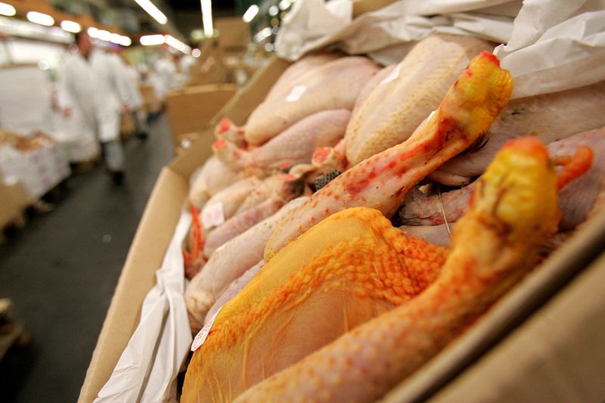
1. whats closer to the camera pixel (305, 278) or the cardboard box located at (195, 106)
pixel (305, 278)
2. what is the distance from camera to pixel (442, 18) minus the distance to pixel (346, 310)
38.6 cm
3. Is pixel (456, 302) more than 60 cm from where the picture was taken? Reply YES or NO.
NO
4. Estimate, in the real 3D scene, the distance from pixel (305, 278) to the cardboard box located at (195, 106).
175.4 cm
